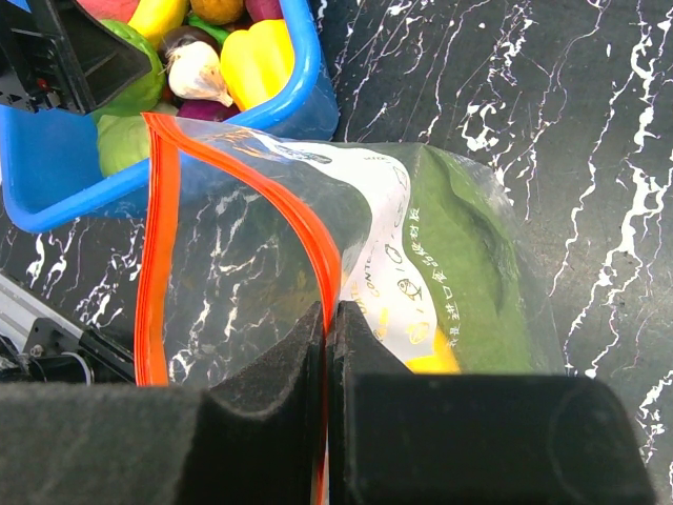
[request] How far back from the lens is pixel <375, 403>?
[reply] About 3.9 cm.
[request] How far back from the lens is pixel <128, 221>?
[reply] About 51.7 cm.
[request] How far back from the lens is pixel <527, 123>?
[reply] About 35.9 cm.
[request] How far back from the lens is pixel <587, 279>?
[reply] About 32.8 cm.
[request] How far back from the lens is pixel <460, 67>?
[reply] About 38.6 cm.
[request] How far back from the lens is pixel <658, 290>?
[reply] About 30.9 cm.
